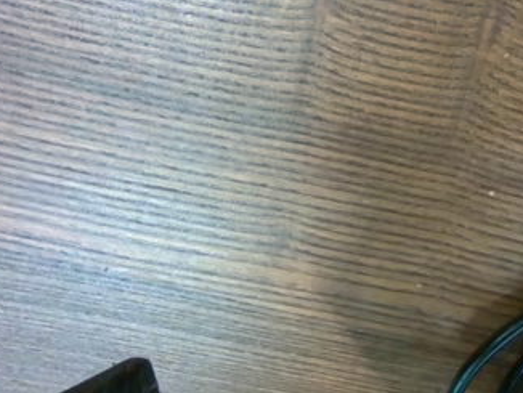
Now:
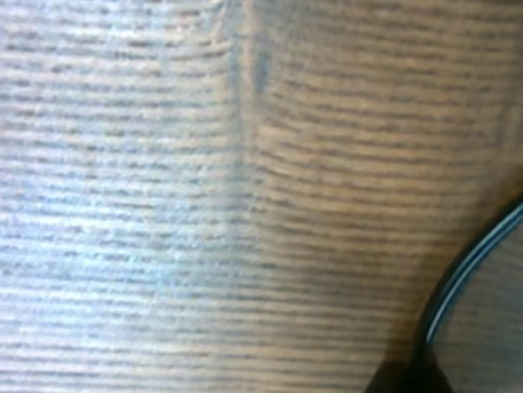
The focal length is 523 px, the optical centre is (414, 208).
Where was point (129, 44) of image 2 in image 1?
out of view
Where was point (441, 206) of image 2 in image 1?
[437, 86]
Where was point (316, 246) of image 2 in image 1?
[351, 106]
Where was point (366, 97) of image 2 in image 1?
[394, 2]
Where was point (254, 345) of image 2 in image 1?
[299, 182]
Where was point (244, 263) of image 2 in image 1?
[302, 114]
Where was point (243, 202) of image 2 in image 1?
[308, 68]
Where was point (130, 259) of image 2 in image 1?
[229, 102]
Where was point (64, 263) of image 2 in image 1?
[187, 101]
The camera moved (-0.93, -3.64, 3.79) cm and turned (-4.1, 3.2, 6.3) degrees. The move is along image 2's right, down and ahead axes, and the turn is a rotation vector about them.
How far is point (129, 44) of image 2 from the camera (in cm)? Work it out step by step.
Same point in image 1: out of view, so can't triangulate
Depth ≈ 6.5 cm
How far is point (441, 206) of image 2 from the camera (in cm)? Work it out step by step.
Same point in image 1: (437, 86)
Lens distortion: small
With the camera's turn undone = (437, 86) rotated by (4.1, -3.2, -6.3) degrees = (392, 46)
Shift in y = 46 - 206 = -160 px
Pixels from centre = 46 - 208 = -162 px
Depth = (focal length · move down - pixels from centre · move ahead) / shift = (523 · (-3.64) - (-162) · 3.79) / (-160) = (-1903.72 - (-613.98)) / (-160) = -1289.74 / (-160) = 8.1 cm
